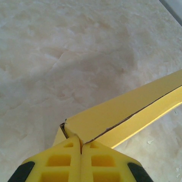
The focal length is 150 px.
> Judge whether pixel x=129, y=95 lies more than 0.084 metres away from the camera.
Yes.
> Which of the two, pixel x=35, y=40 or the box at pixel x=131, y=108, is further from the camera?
Pixel x=35, y=40.
